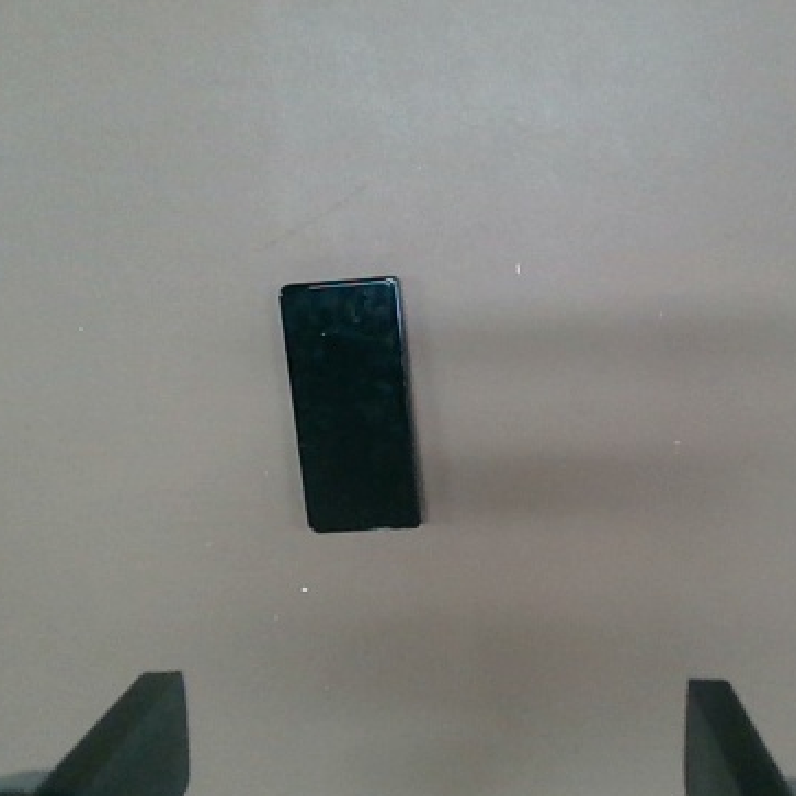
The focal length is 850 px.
Q: In the wrist-mounted camera's picture, how far above or below the tool's aim does the phone at (x=347, y=354) appear?
A: 40 millimetres up
Q: Distance from the jaw tips to the phone at (x=347, y=354) along the approach axis?
A: about 357 millimetres
Q: Is the phone at (x=347, y=354) rightward of where the gripper currently is? (yes/no)
A: no
